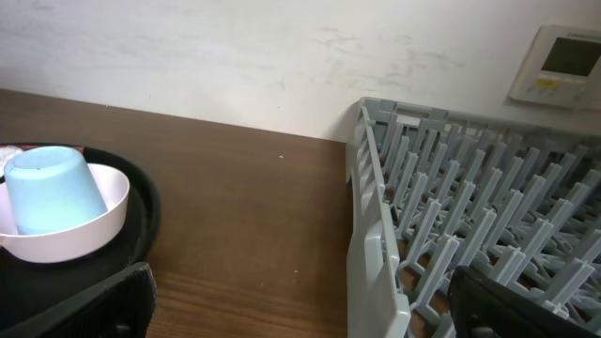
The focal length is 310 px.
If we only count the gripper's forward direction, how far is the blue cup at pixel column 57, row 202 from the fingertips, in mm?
150 mm.
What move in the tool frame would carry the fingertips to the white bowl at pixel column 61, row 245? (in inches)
Left by 8.1 in, down by 3.9 in, forward by 5.4 in.
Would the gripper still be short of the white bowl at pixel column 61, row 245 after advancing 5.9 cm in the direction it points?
Yes.
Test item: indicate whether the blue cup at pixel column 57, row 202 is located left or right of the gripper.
Left.
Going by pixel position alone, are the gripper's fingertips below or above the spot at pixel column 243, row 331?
Above.
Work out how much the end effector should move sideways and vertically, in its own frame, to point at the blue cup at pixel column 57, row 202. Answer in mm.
Left by 207 mm, down by 63 mm.
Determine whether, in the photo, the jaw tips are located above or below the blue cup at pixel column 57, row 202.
Below.
